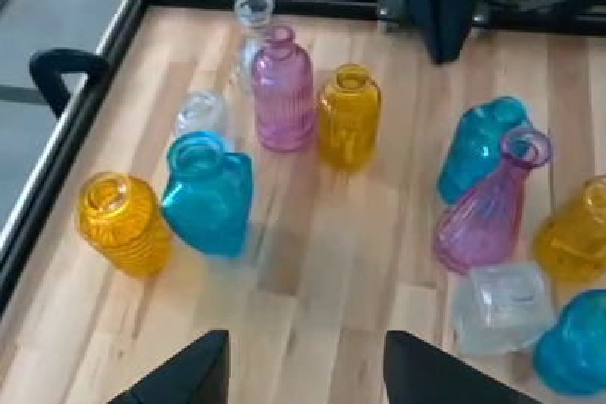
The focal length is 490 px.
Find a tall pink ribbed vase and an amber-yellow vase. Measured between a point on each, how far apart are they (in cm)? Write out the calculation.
Tall pink ribbed vase: at (281, 75), depth ~ 45.7 cm
Amber-yellow vase: at (122, 227), depth ~ 41.0 cm
Gap across the image ~ 19.8 cm
Depth gap = 45.7 - 41.0 = 4.7 cm
Distance = sqrt(gap across the image**2 + depth gap**2) = sqrt(19.8**2 + 4.7**2) = 20.4 cm
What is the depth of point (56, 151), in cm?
54.6
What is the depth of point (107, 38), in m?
0.609
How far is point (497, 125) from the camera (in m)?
0.403
